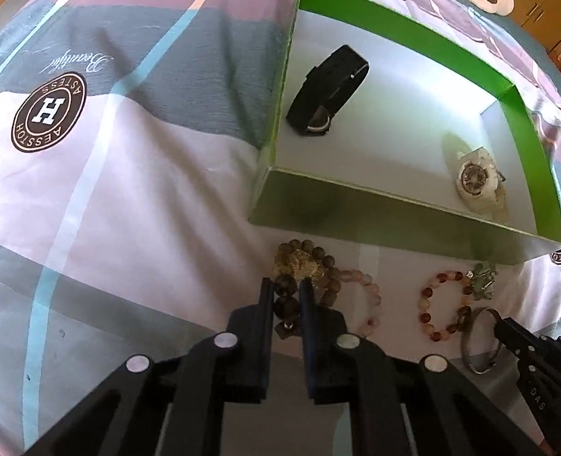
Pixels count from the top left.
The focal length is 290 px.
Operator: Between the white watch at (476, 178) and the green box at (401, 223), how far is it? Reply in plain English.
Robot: Going straight from the green box at (401, 223) to the white watch at (476, 178) covers 0.130 meters.
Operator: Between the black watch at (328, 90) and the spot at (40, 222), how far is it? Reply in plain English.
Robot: Going straight from the spot at (40, 222) to the black watch at (328, 90) covers 0.213 meters.
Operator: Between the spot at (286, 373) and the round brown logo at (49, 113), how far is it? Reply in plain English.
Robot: Going straight from the round brown logo at (49, 113) to the spot at (286, 373) covers 0.266 meters.
